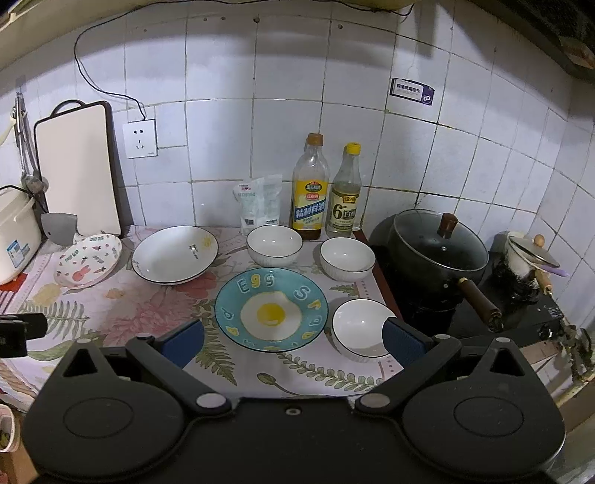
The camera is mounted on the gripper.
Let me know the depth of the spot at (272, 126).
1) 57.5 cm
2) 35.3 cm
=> 1) 57.5 cm
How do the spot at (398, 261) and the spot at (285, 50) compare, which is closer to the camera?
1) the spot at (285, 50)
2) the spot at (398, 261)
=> 1) the spot at (285, 50)
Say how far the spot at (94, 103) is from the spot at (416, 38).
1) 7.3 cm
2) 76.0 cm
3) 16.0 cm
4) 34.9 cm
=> 2) 76.0 cm
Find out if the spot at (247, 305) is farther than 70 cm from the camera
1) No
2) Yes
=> 1) No
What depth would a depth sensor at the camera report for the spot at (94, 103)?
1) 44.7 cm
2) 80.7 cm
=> 1) 44.7 cm
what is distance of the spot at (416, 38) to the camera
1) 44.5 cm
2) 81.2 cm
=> 1) 44.5 cm
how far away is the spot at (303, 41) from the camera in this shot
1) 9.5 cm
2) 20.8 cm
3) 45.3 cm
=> 3) 45.3 cm
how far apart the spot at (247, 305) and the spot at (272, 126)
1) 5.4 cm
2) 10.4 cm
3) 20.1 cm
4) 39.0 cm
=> 4) 39.0 cm
